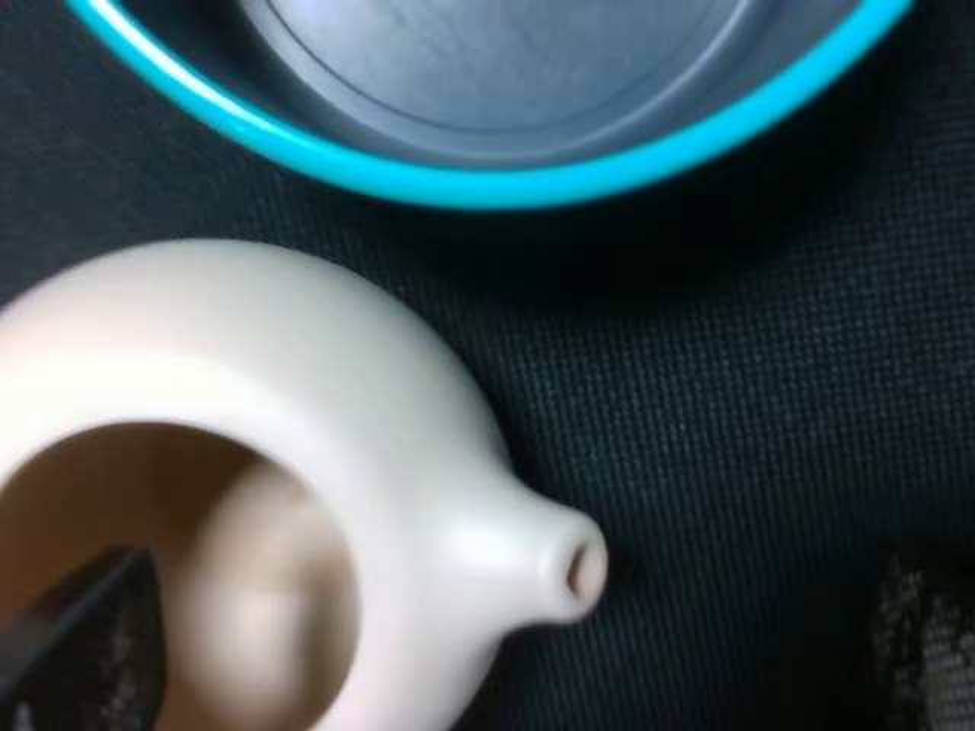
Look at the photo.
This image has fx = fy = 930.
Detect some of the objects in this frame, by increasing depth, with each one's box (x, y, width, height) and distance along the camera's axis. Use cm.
- white teapot: [0, 241, 608, 490], 12.2 cm
- black and turquoise bowl: [67, 0, 846, 210], 16.4 cm

